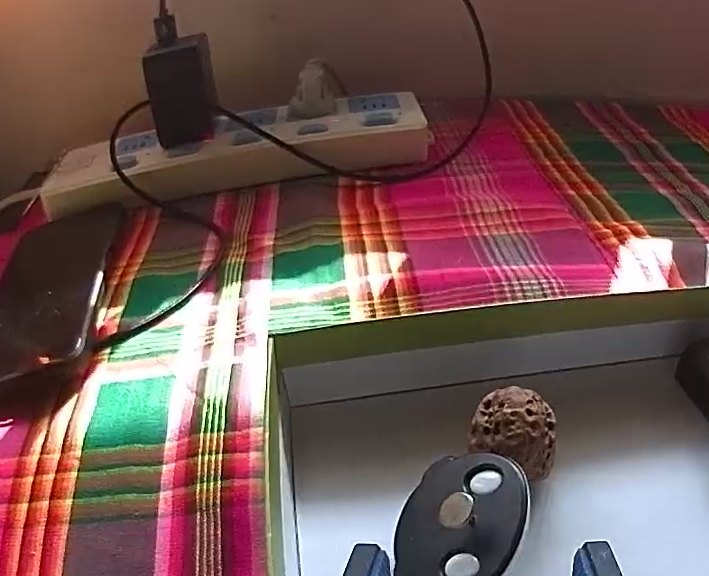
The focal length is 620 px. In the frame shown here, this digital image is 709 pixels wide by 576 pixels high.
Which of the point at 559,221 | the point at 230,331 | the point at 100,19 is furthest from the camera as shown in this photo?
the point at 100,19

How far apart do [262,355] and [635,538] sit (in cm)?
15.8

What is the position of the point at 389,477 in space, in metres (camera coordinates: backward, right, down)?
(-0.192, 0.011, 0.061)

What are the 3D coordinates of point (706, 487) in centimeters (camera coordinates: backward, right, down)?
(-17.2, 11.6, 6.4)

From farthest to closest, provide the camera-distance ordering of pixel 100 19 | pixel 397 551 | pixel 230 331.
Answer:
pixel 100 19
pixel 230 331
pixel 397 551

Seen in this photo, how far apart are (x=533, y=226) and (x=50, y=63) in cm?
39.4

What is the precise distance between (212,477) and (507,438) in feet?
0.329

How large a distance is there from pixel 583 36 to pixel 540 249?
0.264m

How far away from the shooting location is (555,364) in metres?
0.218

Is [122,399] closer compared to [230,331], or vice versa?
[122,399]

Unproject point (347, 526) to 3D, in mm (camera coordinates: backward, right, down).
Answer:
(-178, -4, 72)

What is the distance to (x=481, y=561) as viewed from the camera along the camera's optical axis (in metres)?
0.144

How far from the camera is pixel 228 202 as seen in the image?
36.7 centimetres

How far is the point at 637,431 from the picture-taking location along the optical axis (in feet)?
0.638

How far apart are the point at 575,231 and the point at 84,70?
389mm

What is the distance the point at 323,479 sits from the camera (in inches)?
7.63

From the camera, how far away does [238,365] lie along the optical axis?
24.6cm

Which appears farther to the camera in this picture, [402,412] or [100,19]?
[100,19]

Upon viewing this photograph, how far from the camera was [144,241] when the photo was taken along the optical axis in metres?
0.347

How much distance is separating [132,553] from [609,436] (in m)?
0.168

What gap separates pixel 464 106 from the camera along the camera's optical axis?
468mm

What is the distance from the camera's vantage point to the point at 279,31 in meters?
0.446
